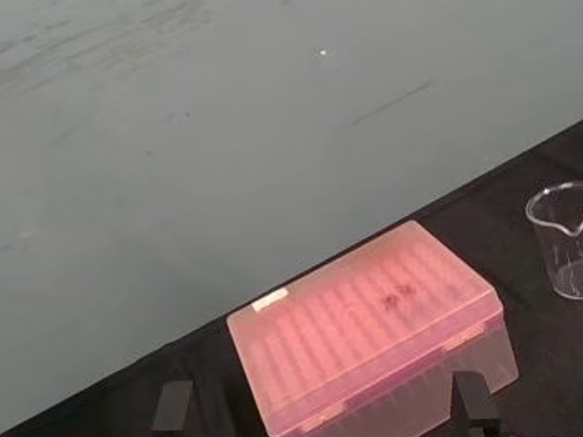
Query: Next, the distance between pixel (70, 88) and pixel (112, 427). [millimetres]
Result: Roughly 312 millimetres
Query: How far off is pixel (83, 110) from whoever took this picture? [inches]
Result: Roughly 23.9 inches
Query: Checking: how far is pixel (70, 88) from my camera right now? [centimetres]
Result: Roughly 59.7 centimetres
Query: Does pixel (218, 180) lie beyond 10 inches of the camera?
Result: Yes
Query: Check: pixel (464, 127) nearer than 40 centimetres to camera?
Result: No
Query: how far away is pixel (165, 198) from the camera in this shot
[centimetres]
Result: Roughly 66.8 centimetres
